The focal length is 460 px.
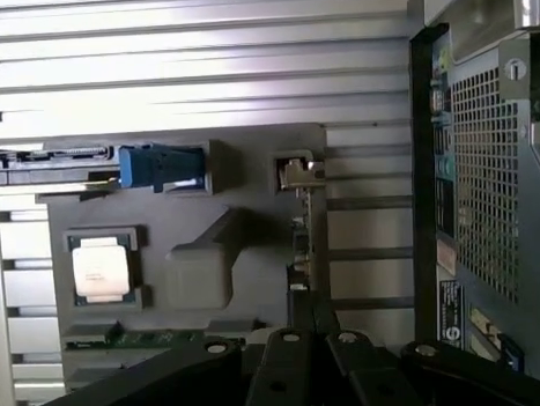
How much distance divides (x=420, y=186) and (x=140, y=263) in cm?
22.0

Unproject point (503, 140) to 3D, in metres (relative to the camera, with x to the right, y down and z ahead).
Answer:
(0.109, -0.029, 0.210)

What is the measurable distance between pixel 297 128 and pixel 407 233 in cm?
11.6

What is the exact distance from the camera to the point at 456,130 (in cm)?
27.2

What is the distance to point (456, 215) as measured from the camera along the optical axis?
282 millimetres

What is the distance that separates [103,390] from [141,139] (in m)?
0.287

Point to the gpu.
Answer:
(305, 234)

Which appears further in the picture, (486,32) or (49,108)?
(49,108)

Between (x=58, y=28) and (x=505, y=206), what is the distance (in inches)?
13.32

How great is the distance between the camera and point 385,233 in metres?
0.350

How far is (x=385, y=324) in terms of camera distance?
359 millimetres

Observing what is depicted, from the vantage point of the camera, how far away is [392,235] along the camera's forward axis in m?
0.349

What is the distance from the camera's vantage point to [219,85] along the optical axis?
34.5cm

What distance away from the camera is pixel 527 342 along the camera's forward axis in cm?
19.7

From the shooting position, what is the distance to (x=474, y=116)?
24.4 cm

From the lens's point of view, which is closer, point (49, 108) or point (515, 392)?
point (515, 392)

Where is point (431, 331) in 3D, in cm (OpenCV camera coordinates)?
(11.9, 9.4, 33.7)

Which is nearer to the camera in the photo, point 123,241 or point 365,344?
point 365,344
